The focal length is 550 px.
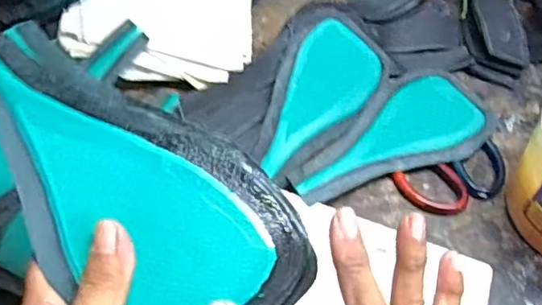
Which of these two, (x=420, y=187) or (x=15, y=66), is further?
(x=420, y=187)

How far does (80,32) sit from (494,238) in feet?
1.369

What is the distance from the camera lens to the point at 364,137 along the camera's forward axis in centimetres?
49.9

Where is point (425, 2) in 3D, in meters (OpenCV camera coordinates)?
(0.179, -0.173, 0.600)

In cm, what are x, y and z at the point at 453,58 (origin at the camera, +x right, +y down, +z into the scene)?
(19.6, -10.1, 56.0)

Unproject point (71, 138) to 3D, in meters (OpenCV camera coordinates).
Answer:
(-0.100, -0.009, 0.293)

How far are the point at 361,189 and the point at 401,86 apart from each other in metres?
0.123

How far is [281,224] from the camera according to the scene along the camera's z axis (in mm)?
272

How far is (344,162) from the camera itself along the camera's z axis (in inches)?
18.89

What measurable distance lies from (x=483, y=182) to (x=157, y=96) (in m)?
0.322

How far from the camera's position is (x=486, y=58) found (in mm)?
556

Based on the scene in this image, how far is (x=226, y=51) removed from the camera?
21.51 inches

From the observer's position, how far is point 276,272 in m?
0.267

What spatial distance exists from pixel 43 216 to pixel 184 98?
0.834 ft

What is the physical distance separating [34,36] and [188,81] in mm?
206

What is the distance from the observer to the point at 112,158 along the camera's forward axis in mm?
288

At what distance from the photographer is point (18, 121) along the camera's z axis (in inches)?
11.72

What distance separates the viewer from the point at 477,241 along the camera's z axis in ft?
1.482

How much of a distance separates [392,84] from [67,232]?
353 mm
